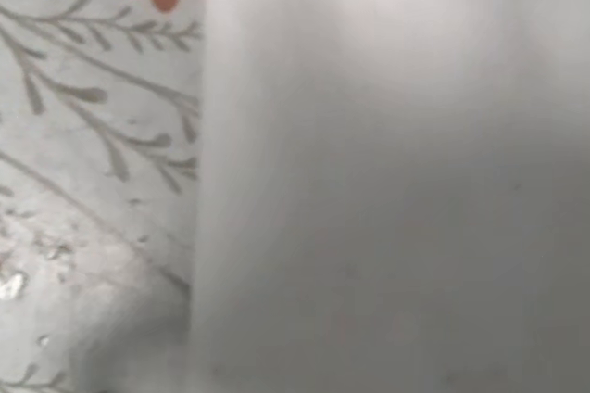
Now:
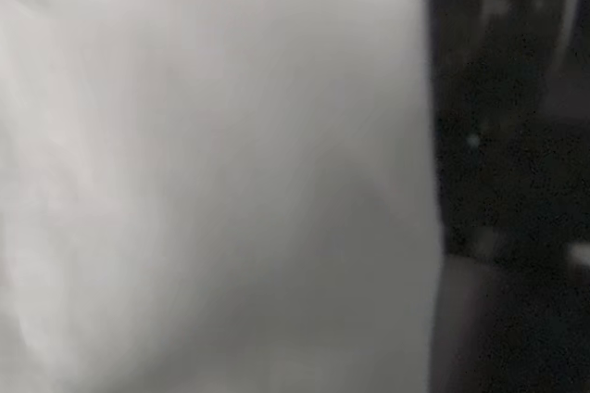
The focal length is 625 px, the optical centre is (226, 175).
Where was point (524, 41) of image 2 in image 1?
moved
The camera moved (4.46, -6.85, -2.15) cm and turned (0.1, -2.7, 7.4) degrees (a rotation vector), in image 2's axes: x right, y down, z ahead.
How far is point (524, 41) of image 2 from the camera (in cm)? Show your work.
Match in image 1: it moved, so can't triangulate
Estimated depth ≈ 7.5 cm
